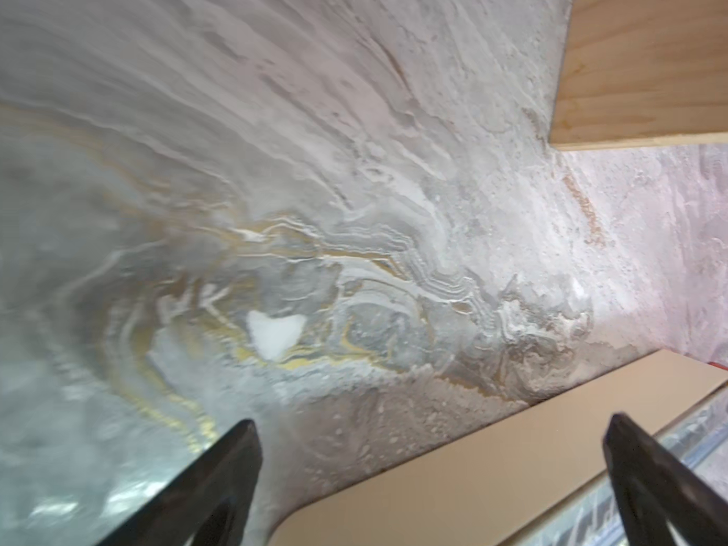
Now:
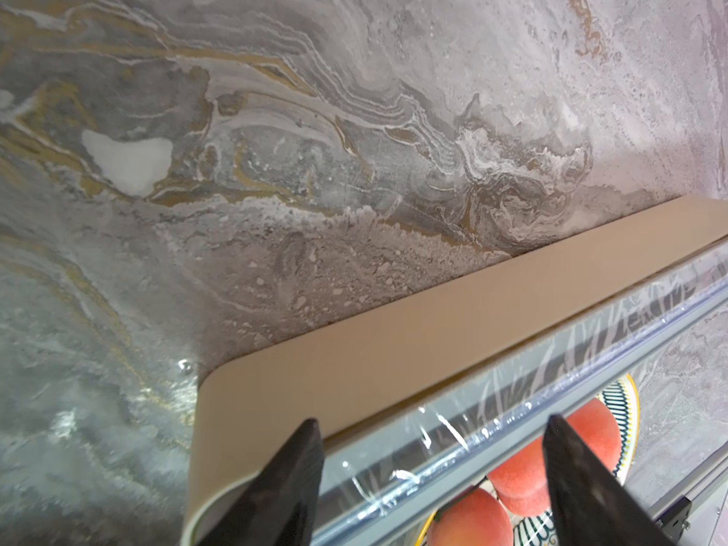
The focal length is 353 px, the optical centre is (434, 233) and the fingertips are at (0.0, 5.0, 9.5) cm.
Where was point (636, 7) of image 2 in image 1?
[625, 209]
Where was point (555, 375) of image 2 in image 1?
[584, 537]
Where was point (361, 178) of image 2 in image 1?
[427, 341]
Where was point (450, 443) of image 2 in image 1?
out of view
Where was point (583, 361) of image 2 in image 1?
[603, 523]
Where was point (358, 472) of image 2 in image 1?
out of view
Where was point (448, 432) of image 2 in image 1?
out of view
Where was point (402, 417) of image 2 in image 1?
out of view
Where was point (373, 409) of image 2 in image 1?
out of view
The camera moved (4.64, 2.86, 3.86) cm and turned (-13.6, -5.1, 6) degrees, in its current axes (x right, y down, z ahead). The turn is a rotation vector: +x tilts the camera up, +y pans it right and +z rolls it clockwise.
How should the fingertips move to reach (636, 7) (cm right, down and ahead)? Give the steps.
In image 1: (625, 209)
Lens distortion: small, but non-square pixels can throw off triangulation
Depth by eye ≈ 20.8 cm
Right of the camera ≈ 11.9 cm
Down from the camera ≈ -12.5 cm
Offset = (right, down, depth) − fingertips = (11.9, -12.5, 20.8) − (0.0, 5.0, 9.5) = (11.9, -17.5, 11.3) cm
Between the fingers? no
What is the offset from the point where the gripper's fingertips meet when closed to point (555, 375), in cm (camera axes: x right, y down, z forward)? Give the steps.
In image 1: (584, 537)
Lens distortion: small
Corrected for the turn = (584, 537) rotated by (13.6, 5.1, -6) degrees = (621, 407)
Shift in x = 621 − 555 = 66 px
Pixels from centre = 621 − 434 = 187 px
Depth = (focal length × move right − pixels from centre × move ahead) / shift = (353 × 4.64 − 187 × 3.86) / 66 = (1637.92 − 721.82) / 66 = 916.1 / 66 = 13.9 cm
Right of the camera ≈ 4.8 cm
Down from the camera ≈ 5.3 cm
Offset = (right, down, depth) − fingertips = (4.8, 5.3, 13.9) − (0.0, 5.0, 9.5) = (4.8, 0.3, 4.4) cm
Between the fingers? no
